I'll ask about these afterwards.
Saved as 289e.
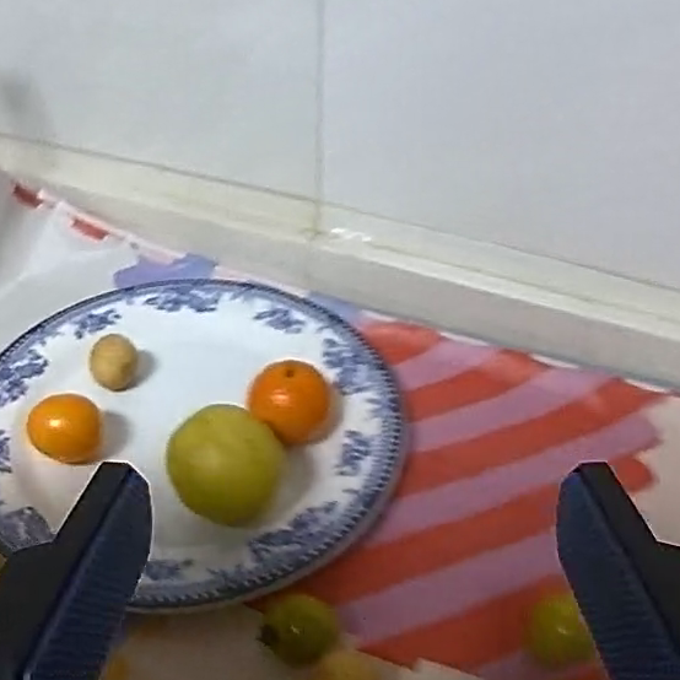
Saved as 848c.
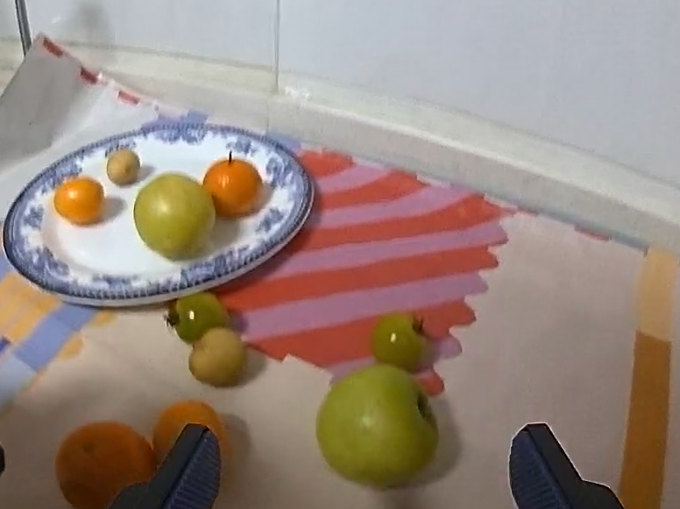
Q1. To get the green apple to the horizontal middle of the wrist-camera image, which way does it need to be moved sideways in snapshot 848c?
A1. Right

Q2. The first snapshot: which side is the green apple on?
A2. Left

